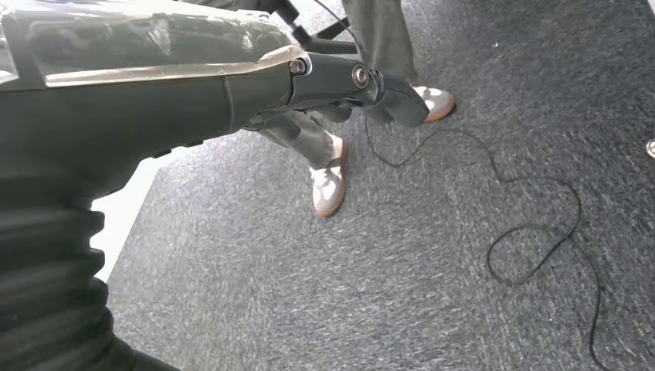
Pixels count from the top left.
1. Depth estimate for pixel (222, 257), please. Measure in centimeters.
116 centimeters
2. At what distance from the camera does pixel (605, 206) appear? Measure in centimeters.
56 centimeters
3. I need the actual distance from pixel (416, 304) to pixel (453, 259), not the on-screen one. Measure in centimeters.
12 centimeters
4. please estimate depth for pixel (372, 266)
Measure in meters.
0.77 meters
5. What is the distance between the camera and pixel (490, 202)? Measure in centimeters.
68 centimeters
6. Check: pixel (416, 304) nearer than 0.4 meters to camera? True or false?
false
